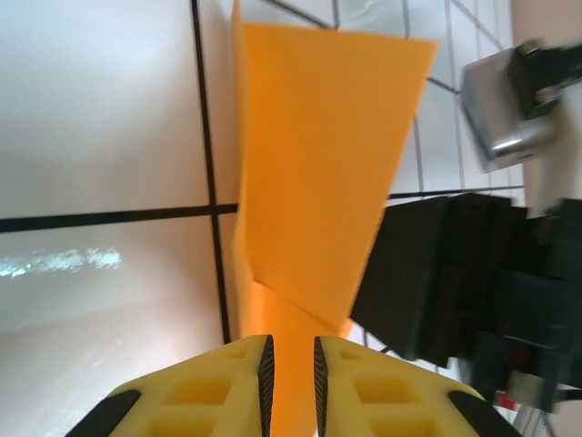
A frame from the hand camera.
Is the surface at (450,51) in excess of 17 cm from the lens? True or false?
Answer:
True.
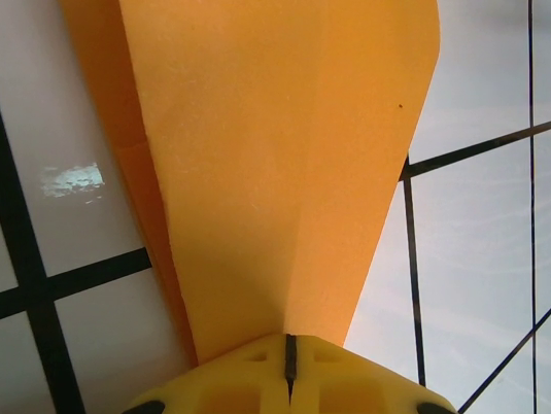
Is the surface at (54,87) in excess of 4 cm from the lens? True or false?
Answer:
True.
